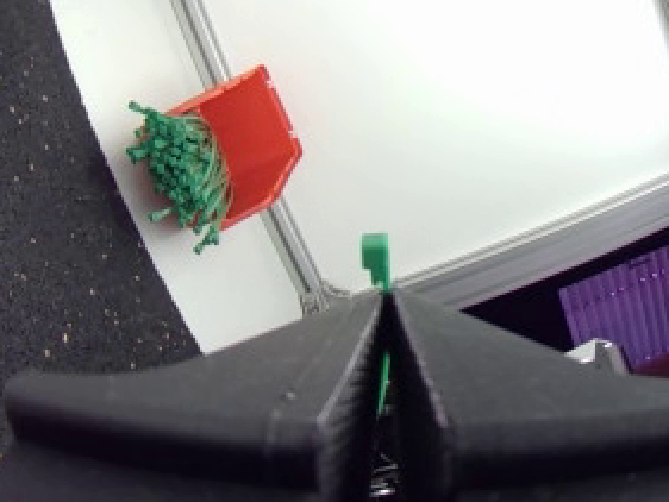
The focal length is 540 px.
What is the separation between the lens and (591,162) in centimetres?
81.5

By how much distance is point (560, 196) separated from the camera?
84.4 centimetres

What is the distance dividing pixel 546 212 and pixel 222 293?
541 mm

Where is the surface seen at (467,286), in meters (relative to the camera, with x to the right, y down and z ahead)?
(0.221, 0.063, 0.886)

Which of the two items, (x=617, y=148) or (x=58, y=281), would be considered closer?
(x=58, y=281)

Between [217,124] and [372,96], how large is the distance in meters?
0.254

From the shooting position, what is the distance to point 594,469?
0.039 m

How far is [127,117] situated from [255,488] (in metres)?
0.613

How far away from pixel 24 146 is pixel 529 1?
28.53 inches

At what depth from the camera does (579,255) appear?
841mm

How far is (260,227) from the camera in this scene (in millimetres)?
870

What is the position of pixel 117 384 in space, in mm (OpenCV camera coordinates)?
(-21, 13, 48)

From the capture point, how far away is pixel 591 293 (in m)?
2.683

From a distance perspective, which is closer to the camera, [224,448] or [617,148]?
[224,448]

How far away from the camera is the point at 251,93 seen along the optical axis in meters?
0.726

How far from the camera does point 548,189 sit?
2.763 ft

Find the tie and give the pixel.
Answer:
[377,260]

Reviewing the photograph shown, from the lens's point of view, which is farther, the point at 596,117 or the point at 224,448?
the point at 596,117
